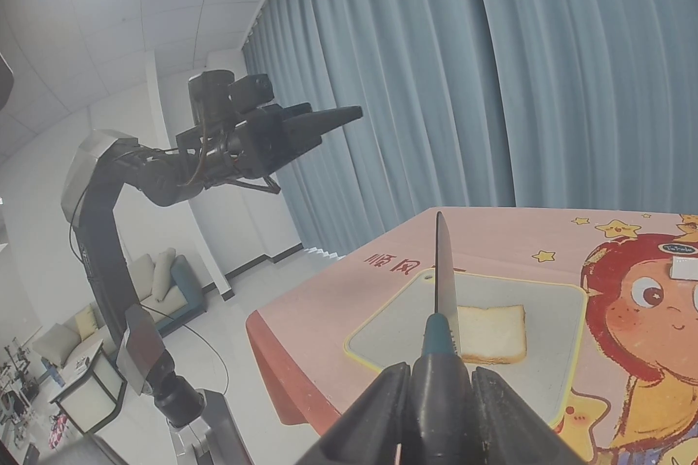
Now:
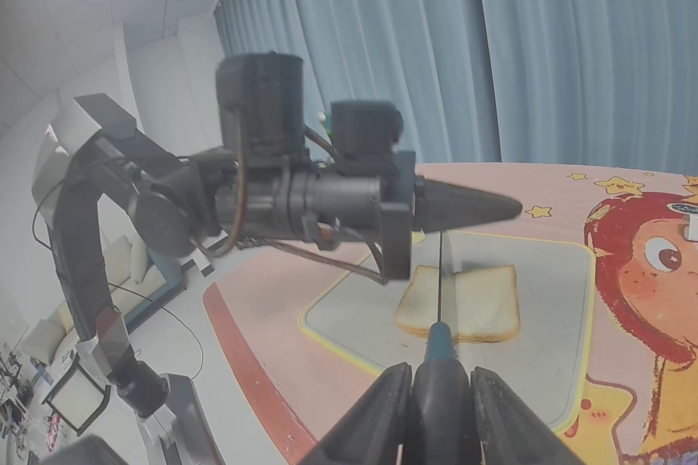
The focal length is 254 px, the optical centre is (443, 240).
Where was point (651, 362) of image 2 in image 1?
[625, 380]
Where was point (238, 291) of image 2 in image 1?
[282, 319]
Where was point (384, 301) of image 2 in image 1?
[414, 329]
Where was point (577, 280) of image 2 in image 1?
[571, 316]
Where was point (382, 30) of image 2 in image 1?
[403, 78]
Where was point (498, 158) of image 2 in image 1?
[512, 201]
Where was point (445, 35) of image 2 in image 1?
[461, 84]
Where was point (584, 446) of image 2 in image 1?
[567, 439]
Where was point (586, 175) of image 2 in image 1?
[589, 220]
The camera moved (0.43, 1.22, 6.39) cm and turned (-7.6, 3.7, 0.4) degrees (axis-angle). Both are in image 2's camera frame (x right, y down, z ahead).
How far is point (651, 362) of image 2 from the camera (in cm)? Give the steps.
Same point in image 1: (625, 380)
Lens distortion: too large to triangulate
Depth by eye ≈ 12.9 cm
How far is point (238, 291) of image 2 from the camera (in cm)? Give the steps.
Same point in image 1: (282, 319)
Lens distortion: too large to triangulate
Depth by eye ≈ 29.9 cm
